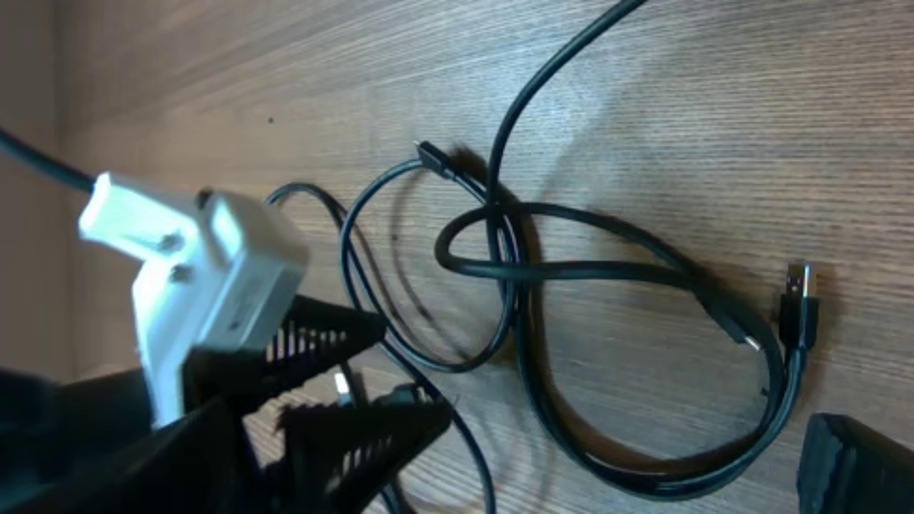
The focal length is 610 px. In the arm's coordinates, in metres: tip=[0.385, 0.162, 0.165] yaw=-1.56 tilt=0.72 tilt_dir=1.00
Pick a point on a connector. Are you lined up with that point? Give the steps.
Connector: at (800, 302)
Spot straight below the gripper: (791, 292)
Gap right in the image ≈ 0.004 m
Gap up in the image ≈ -0.003 m
Image right, in the arm's axes = (cos(yaw), sin(yaw)) = (cos(-1.56), sin(-1.56)) = (0.011, -1.000)
Image up, in the arm's axes = (-sin(yaw), cos(yaw)) = (1.000, 0.011)
Move = gap right · image right + gap up · image up = 0.004 · (0.011, -1.000) + (-0.003) · (1.000, 0.011) = (-0.003, -0.004) m
New position = tip + move = (0.385, 0.162) + (-0.003, -0.004) = (0.382, 0.158) m
Distance to move = √((-0.003)² + (-0.004)²) = 0.005 m
Lined up (within 0.02 m)? 0.005 < 0.02, so yes
